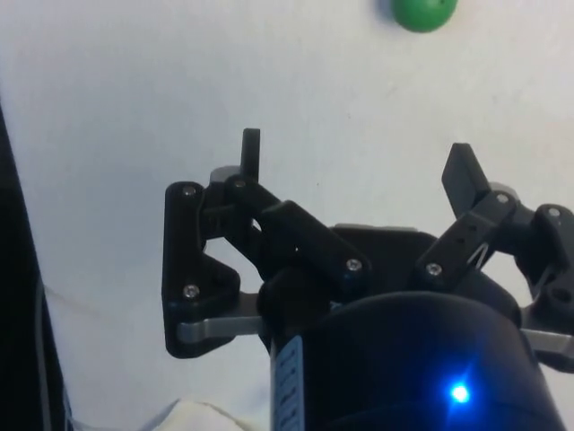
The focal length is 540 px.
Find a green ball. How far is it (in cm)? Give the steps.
Position in the image: (417, 15)
Edge pixels: (395, 16), (450, 16)
Size in pixels = 450 − 395 = 55 px
Real size ≈ 3.5 cm
Distance = focal length × real size ÷ size in pixels = 540 × 3.5 ÷ 55 = 34.4 cm
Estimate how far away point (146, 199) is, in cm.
48.7
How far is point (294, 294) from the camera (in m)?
0.139
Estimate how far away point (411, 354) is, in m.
0.108
